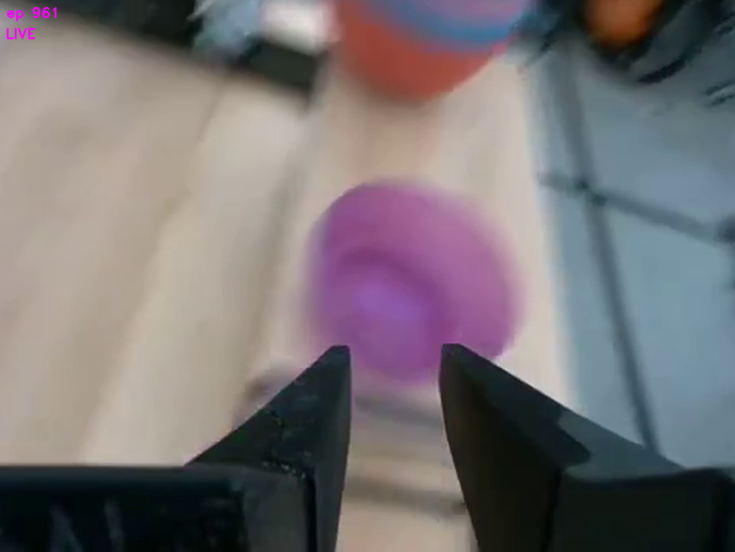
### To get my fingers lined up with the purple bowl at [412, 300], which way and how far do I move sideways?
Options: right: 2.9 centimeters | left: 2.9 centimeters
right: 2.9 centimeters

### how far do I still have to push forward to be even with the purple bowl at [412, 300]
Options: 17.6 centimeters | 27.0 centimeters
17.6 centimeters

